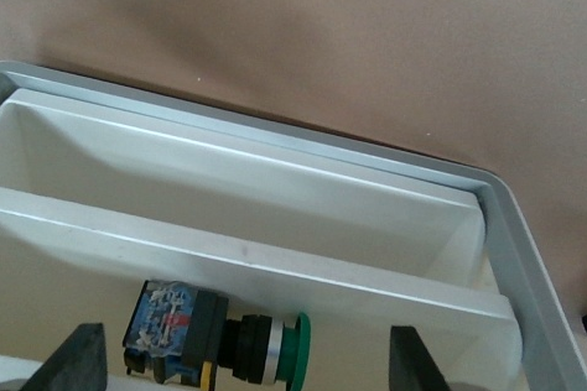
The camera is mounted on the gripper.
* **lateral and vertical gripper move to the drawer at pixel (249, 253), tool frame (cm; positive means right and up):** -0.2, 2.5
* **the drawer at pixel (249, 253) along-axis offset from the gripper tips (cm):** 3.8
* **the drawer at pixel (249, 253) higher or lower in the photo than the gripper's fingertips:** higher
